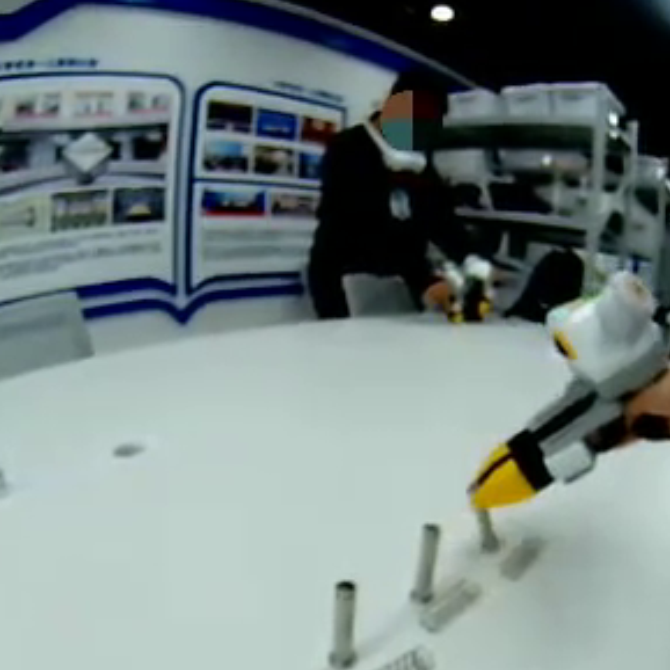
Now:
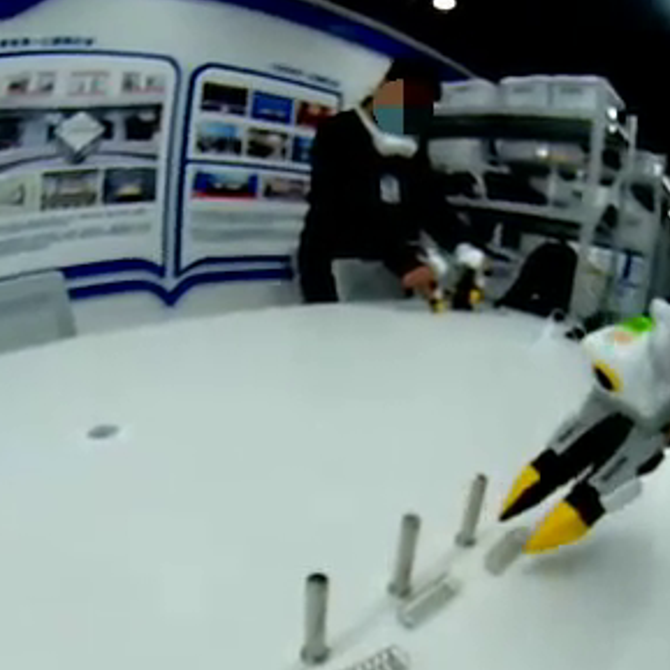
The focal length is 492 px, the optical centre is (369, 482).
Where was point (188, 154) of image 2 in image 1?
[196, 172]
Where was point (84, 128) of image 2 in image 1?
[92, 149]
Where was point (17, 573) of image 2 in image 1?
[49, 588]
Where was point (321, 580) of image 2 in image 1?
[348, 588]
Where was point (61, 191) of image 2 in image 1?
[71, 211]
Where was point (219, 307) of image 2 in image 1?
[232, 324]
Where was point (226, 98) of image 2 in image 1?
[230, 116]
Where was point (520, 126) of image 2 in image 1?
[523, 135]
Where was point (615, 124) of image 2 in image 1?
[616, 129]
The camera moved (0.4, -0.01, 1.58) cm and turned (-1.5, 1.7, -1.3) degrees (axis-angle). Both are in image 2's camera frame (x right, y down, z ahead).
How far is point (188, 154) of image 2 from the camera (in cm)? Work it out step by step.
Same point in image 1: (196, 172)
Lens distortion: too large to triangulate
Depth ≈ 180.6 cm
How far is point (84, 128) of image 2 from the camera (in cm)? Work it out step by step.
Same point in image 1: (92, 149)
Lens distortion: too large to triangulate
Depth ≈ 139.7 cm
